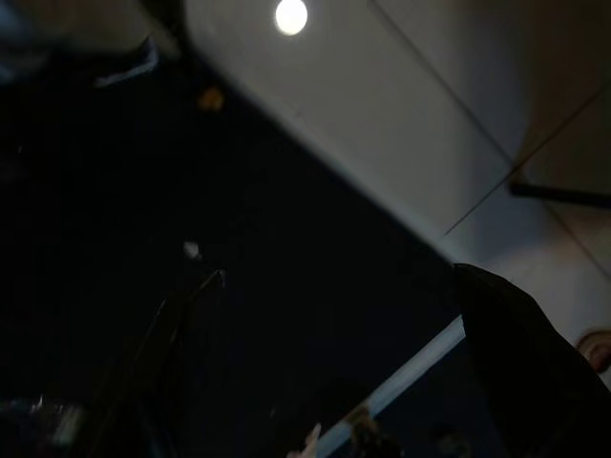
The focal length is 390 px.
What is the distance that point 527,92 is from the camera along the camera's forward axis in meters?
0.789

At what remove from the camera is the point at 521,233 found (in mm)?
832

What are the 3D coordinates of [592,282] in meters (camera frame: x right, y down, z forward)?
(0.649, 0.133, 0.878)

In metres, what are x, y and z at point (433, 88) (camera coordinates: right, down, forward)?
(0.237, -0.253, 0.720)

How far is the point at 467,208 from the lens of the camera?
789 millimetres

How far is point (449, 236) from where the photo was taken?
30.92 inches

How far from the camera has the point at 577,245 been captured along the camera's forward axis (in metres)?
0.859

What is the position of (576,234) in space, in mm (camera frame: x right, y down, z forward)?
(592, 22, 849)

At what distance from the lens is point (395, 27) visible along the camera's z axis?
0.669m

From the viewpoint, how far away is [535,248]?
0.844 metres

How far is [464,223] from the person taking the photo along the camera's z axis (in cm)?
80.0

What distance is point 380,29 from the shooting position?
0.665 m
